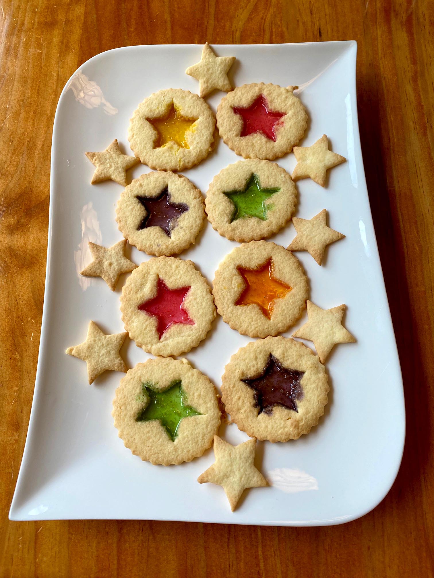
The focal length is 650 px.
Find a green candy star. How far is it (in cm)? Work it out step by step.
Location: (165, 406)
Edge pixels: (141, 393), (199, 415)
Apparent size = sqrt((199 - 141)^2 + (415 - 393)^2) = 62 px
True size: about 4.0 cm
Distance from the camera = focal length * true size / apparent size = 650 * 4.0 / 62 = 41.9 cm
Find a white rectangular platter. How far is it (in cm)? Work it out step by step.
Location: (346, 277)
Edge pixels: (207, 519), (214, 48)
Apparent size = sqrt((214 - 207)^2 + (519 - 48)^2) = 471 px
True size: about 30.8 cm
Distance from the camera = focal length * true size / apparent size = 650 * 30.8 / 471 = 42.5 cm
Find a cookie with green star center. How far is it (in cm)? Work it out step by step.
Location: (166, 411)
Edge pixels: (127, 372), (205, 449)
Apparent size = sqrt((205 - 127)^2 + (449 - 372)^2) = 110 px
True size: about 7.0 cm
Distance from the camera = focal length * true size / apparent size = 650 * 7.0 / 110 = 41.4 cm
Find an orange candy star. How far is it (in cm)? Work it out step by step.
Location: (261, 287)
Edge pixels: (253, 269), (271, 318)
Apparent size = sqrt((271 - 253)^2 + (318 - 269)^2) = 52 px
True size: about 3.5 cm
Distance from the camera = focal length * true size / apparent size = 650 * 3.5 / 52 = 43.8 cm
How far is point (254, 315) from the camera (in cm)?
42.6
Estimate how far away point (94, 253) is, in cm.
43.3
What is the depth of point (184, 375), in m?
0.417
